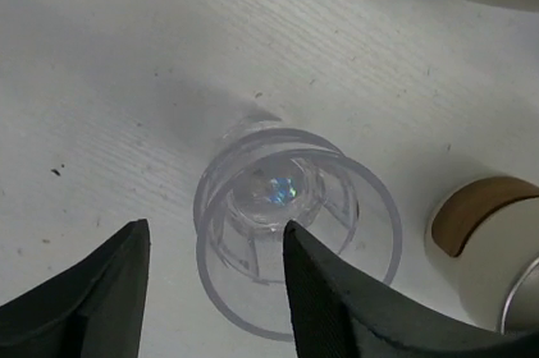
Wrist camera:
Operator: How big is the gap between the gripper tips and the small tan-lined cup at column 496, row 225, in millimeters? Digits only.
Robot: 137
